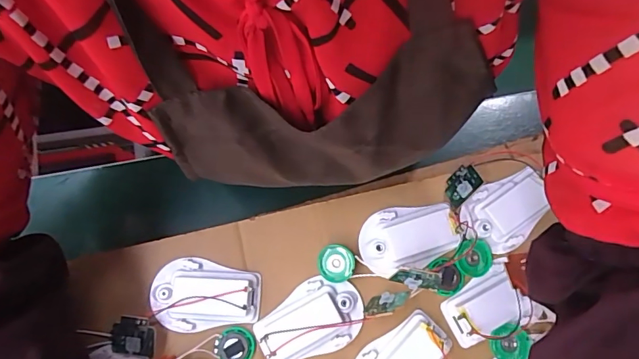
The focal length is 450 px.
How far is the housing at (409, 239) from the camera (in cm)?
34.4
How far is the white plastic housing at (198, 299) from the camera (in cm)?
32.9
